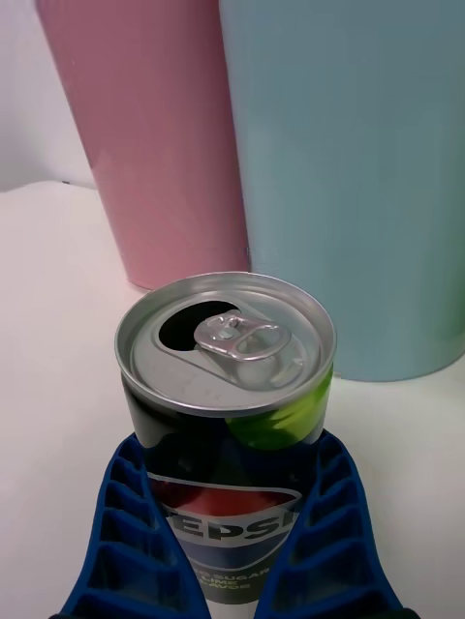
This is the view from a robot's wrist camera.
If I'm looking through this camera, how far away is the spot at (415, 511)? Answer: 0.161 meters
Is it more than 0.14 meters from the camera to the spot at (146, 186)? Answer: Yes
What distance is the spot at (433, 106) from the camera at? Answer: 0.134 meters
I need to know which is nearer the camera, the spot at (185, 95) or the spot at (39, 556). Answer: The spot at (39, 556)
